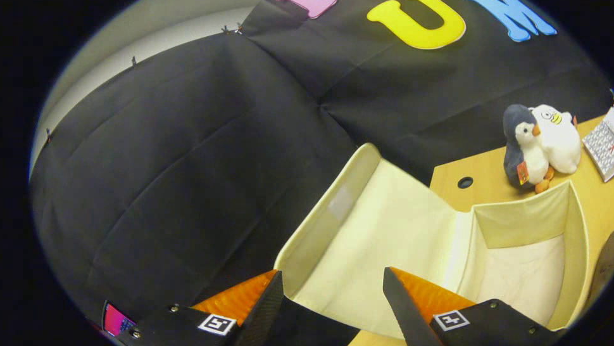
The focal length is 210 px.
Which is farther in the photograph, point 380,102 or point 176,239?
point 380,102

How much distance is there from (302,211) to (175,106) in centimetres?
64.8

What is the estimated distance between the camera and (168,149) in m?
0.56

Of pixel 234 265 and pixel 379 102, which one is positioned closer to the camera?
pixel 234 265

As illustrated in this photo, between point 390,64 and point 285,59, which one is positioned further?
point 285,59

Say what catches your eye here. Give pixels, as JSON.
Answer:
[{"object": "patterned card", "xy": [609, 142]}, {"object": "table", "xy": [602, 205]}, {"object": "cream fabric storage box", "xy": [576, 234]}, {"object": "penguin", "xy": [523, 148]}]

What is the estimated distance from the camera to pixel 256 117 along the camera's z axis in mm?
747

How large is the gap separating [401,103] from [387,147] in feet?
0.85

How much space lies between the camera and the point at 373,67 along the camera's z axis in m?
0.70

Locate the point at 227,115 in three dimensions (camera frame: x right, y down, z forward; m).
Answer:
(-0.291, -0.244, 0.693)

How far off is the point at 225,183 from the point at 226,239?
0.20 m

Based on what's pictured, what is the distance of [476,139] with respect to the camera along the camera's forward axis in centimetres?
62.1

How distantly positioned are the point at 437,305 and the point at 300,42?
3.422 feet

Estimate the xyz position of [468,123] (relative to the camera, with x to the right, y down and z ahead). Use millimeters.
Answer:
(616, -242, 610)

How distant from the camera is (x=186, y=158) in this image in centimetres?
58.6

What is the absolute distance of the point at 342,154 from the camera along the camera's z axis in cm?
89.9

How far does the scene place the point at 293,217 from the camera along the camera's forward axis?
0.72 metres

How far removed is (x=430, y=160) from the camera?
2.687 ft
